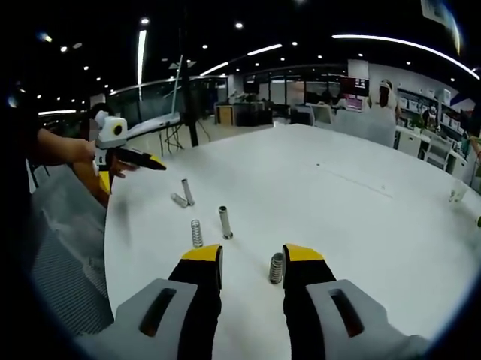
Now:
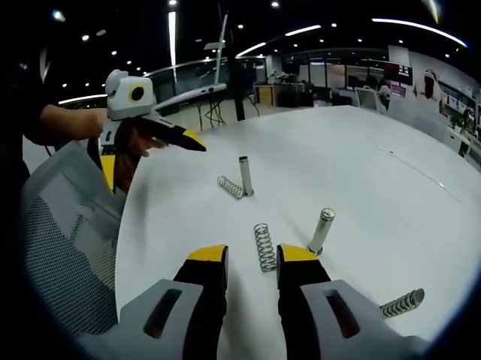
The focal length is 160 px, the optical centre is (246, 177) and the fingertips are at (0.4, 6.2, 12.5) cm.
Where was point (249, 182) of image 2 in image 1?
[190, 197]
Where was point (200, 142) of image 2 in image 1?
[162, 164]
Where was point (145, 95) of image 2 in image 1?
[122, 131]
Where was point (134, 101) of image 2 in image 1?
[116, 136]
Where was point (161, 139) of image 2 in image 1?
[133, 163]
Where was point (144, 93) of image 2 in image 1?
[122, 130]
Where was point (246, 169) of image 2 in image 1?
[187, 188]
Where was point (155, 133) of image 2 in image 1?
[130, 159]
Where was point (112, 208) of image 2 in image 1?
[96, 221]
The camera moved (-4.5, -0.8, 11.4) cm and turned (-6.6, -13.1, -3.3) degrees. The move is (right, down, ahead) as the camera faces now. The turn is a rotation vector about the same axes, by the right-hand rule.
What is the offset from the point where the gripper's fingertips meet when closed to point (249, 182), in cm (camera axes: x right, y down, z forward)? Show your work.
In image 1: (190, 197)
Lens distortion: too large to triangulate
Depth ~ 21.7 cm
Right of the camera = (x - centre x) * depth / focal length = (249 - 246) * 21.7 / 160 = 0.4 cm
Down from the camera = (y - centre y) * depth / focal length = (182 - 177) * 21.7 / 160 = 0.7 cm
From the fingertips = (right, down, depth) - fingertips = (0.4, 0.7, 21.7) - (0.4, 6.2, 12.5) = (0.0, -5.5, 9.2) cm
Between the fingers? no
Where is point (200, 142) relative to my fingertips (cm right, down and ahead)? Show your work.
In image 1: (162, 164)
Lens distortion: small
Corrected for the turn = (162, 164) rotated by (6.6, 13.1, 3.3) degrees = (205, 144)
Disparity in x = 205 - 200 = 5 px, too small to triangulate
Depth ~ 24.5 cm
Right of the camera ~ -7.5 cm
Down from the camera ~ -5.6 cm
From the fingertips = (right, down, depth) - fingertips = (-7.5, -5.6, 24.5) - (0.4, 6.2, 12.5) = (-7.9, -11.8, 12.0) cm
Between the fingers? no
